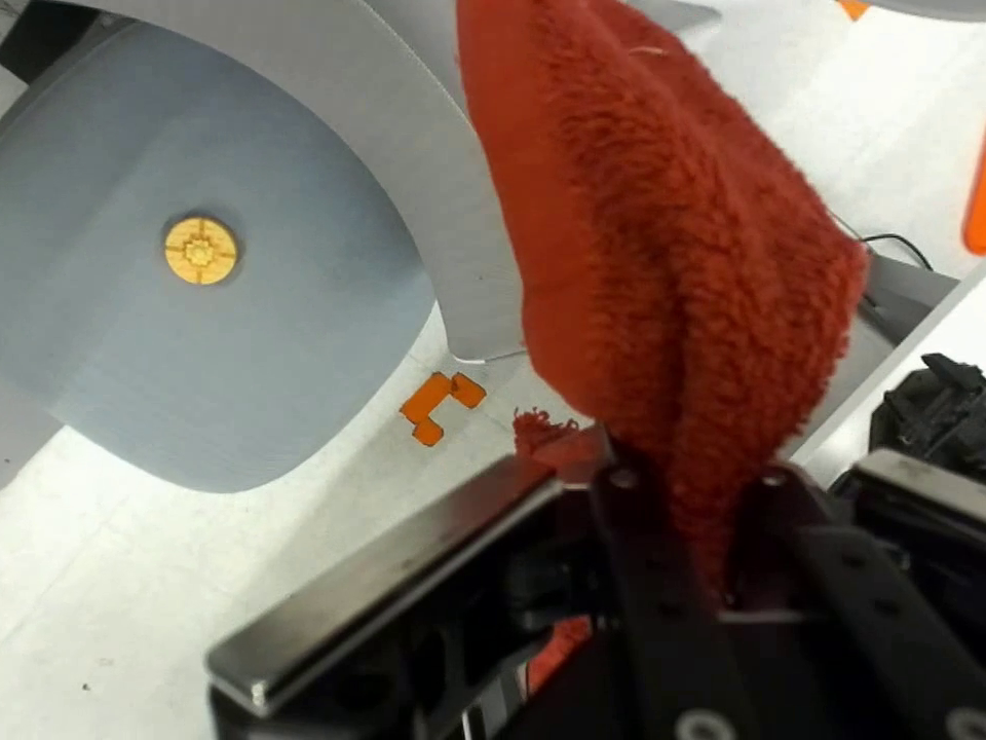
width of the yellow disc in scene (cm): 7.3
